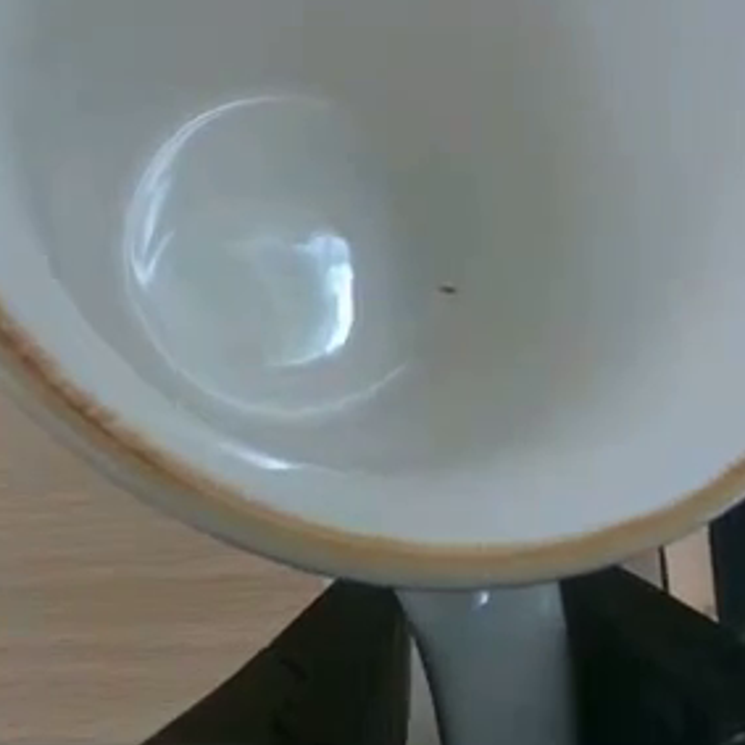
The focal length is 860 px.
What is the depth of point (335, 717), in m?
0.06
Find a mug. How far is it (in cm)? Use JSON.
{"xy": [419, 256], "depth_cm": 11.6}
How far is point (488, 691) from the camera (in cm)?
8.5
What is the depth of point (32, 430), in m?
0.17
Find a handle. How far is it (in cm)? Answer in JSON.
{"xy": [488, 635], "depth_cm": 8.5}
